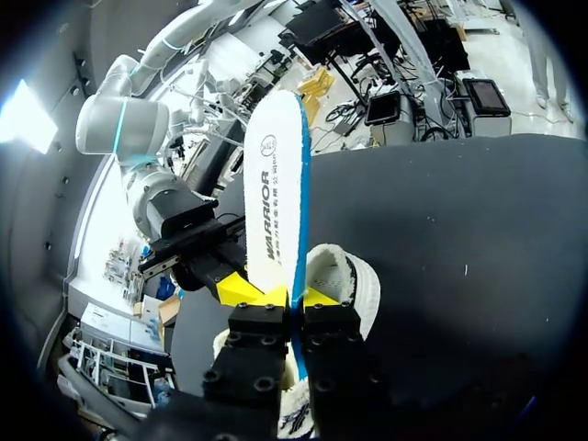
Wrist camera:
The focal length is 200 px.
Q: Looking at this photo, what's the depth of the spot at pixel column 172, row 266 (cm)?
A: 16.0 cm, roughly.
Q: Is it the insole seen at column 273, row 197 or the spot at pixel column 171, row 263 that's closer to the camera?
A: The insole seen at column 273, row 197 is closer to the camera.
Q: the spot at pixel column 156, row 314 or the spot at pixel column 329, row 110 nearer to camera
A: The closer one is the spot at pixel column 329, row 110.
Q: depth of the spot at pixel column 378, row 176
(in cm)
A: I'd estimate 21.4 cm.
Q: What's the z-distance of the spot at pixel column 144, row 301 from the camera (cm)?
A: I'd estimate 249.0 cm.
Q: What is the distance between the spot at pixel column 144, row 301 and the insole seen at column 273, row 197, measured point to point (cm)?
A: They're about 397.9 cm apart.
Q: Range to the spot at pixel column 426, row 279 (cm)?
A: 13.0 cm from the camera.
